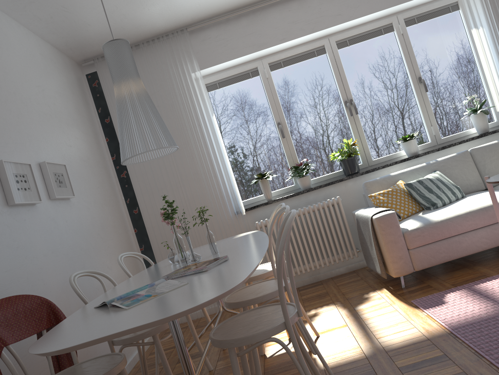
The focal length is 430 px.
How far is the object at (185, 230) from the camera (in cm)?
242.4
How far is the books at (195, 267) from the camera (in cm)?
206.1
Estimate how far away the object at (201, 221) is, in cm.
255.4
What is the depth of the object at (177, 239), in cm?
266.3
